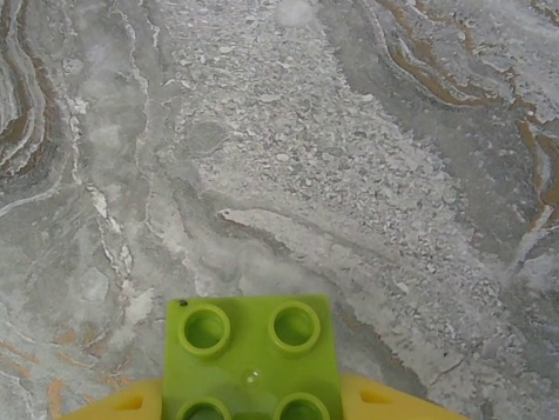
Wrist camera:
Input: Guess how far the small square lime-green brick near (250, 388) is from the lens.
Output: about 8 centimeters
Input: How far does the camera sit from the surface at (487, 72)?
Output: about 15 centimeters
Input: what depth is the surface at (322, 42) at
Output: about 15 centimeters
Input: Is the surface at (553, 45) more than 40 centimeters from where the picture was taken?
Output: no
Input: How far is the surface at (322, 42) to the small square lime-green brick near (250, 388)?
Output: about 11 centimeters
Input: Need depth of the surface at (169, 204) from the camera.
Output: about 13 centimeters
Input: Any idea how far the surface at (256, 142) is from the surface at (531, 358)?
Output: about 9 centimeters
